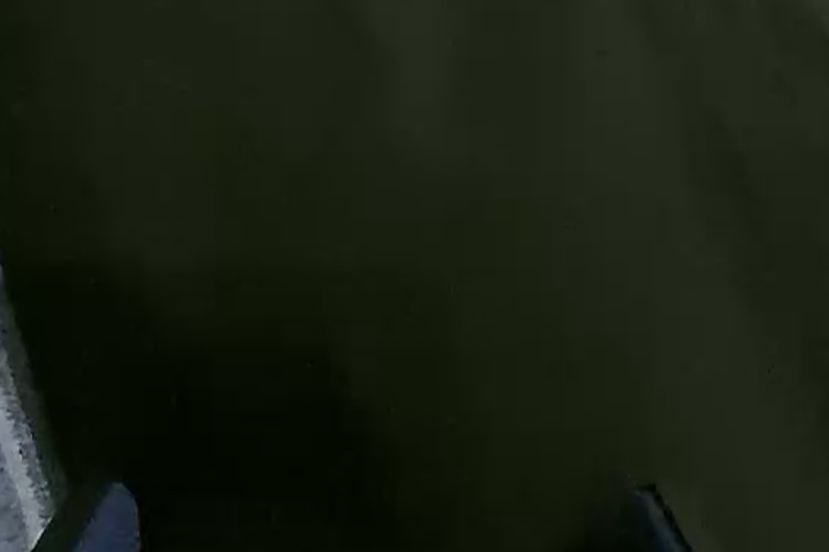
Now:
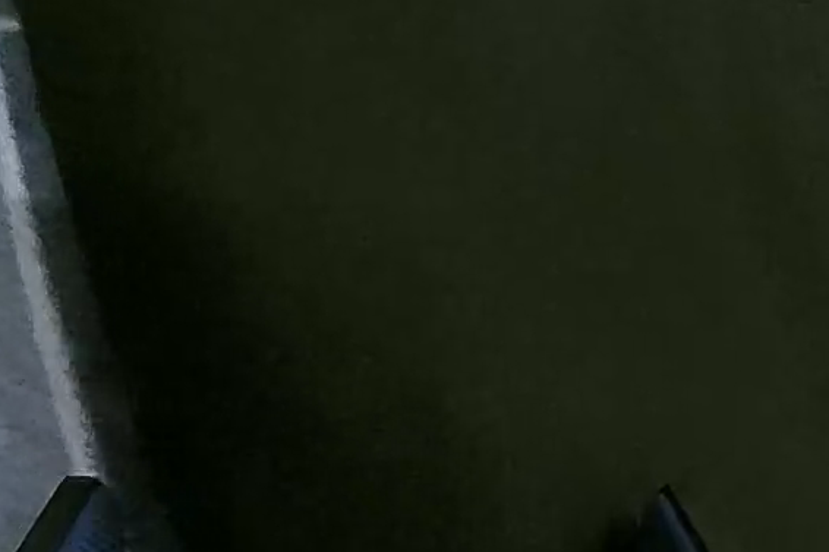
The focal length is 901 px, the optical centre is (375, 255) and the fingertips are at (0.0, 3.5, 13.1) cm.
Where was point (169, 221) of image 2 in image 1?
[99, 319]
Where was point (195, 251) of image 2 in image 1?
[123, 344]
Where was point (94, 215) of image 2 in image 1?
[35, 316]
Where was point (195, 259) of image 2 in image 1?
[124, 352]
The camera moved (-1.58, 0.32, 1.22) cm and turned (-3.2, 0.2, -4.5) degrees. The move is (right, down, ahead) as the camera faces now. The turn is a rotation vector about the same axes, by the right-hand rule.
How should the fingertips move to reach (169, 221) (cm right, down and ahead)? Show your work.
Match in image 1: (99, 319)
Lens distortion: too large to triangulate
Depth ≈ 12.6 cm
Right of the camera = (x - centre x) × depth / focal length = (169 - 375) × 12.6 / 901 = -2.9 cm
Down from the camera = (y - centre y) × depth / focal length = (221 - 255) × 12.6 / 901 = -0.5 cm
Offset = (right, down, depth) - fingertips = (-2.9, -0.5, 12.6) - (0.0, 3.5, 13.1) = (-2.9, -4.0, -0.5) cm
Between the fingers? no
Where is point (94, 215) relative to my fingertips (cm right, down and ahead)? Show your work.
Match in image 1: (35, 316)
Lens distortion: too large to triangulate
Depth ≈ 13.1 cm
Right of the camera = (x - centre x) × depth / focal length = (94 - 375) × 13.1 / 901 = -4.1 cm
Down from the camera = (y - centre y) × depth / focal length = (215 - 255) × 13.1 / 901 = -0.6 cm
Offset = (right, down, depth) - fingertips = (-4.1, -0.6, 13.1) - (0.0, 3.5, 13.1) = (-4.1, -4.1, 0.0) cm
Between the fingers? no
